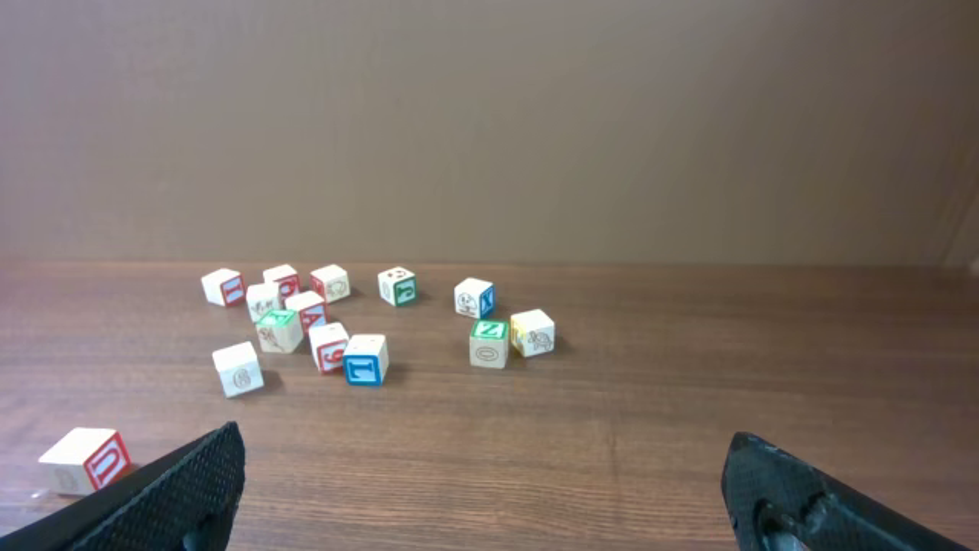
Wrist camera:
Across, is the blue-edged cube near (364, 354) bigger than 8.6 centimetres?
nope
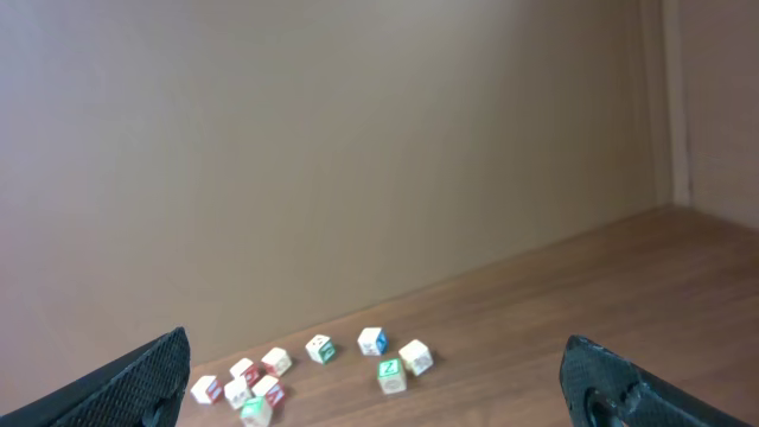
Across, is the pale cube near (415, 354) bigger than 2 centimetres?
yep
